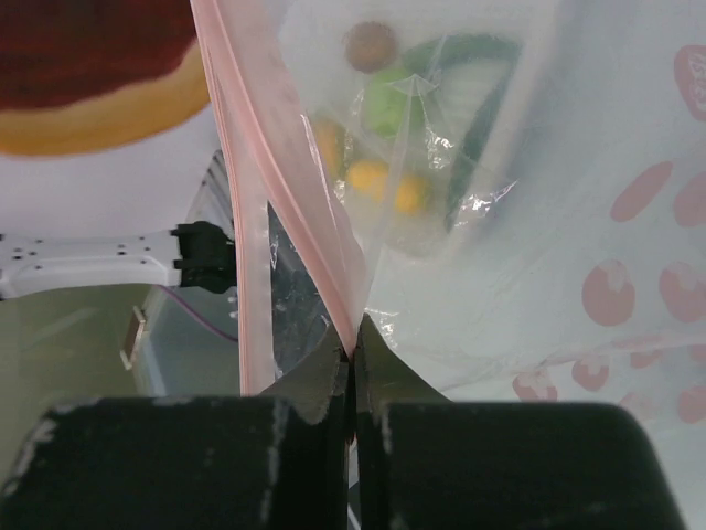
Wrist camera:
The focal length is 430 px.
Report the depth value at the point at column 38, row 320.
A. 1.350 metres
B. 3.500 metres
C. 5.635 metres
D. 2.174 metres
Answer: D.
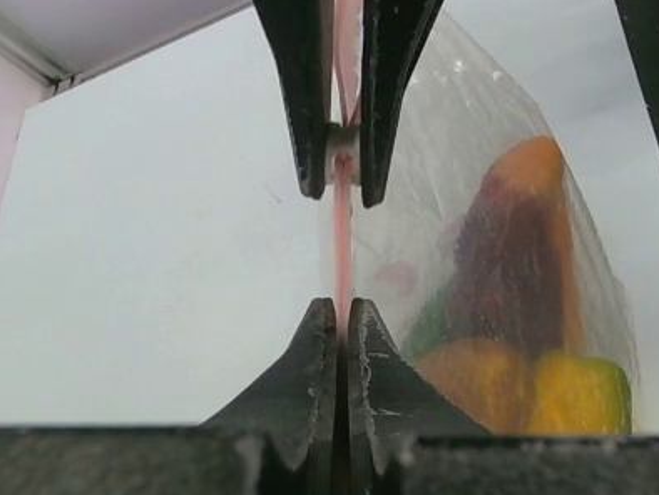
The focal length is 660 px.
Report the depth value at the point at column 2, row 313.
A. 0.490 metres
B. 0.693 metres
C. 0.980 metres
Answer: B.
